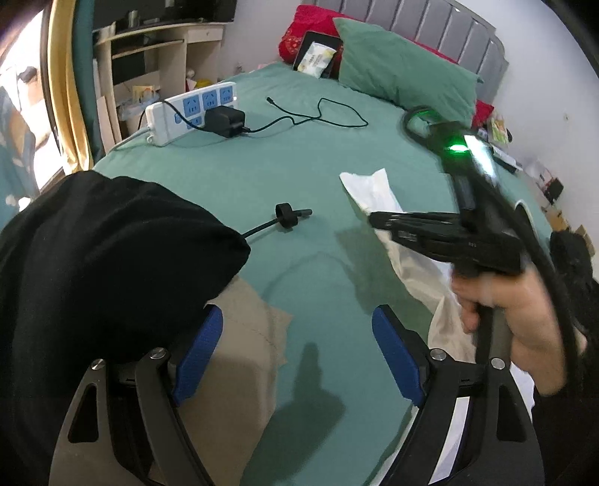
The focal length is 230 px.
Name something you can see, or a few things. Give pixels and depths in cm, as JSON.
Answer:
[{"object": "black cloth", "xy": [105, 254], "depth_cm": 7.3}]

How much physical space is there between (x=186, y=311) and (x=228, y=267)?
3.6 cm

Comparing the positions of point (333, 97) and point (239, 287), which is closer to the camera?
point (239, 287)

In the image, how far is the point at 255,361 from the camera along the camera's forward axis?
11.5 centimetres

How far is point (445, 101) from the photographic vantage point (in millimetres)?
652

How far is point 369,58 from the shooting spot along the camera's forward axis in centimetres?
66.3

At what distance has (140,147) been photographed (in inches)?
11.06

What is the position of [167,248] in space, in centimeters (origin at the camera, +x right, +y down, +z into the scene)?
(-5.9, 0.2, 9.5)

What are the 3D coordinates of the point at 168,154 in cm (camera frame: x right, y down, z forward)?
(-18.6, -13.0, 28.0)

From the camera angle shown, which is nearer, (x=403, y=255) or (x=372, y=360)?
(x=372, y=360)

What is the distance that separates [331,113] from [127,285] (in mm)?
559

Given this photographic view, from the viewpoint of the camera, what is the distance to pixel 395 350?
3.18 inches

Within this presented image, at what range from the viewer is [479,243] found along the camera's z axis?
10.0 centimetres

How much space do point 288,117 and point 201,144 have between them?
195 millimetres

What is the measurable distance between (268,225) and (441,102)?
0.933 m

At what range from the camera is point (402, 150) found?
17.44 inches

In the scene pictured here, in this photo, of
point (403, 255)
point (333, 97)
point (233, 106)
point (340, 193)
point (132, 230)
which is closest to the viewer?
point (132, 230)

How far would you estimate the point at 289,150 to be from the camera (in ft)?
1.101
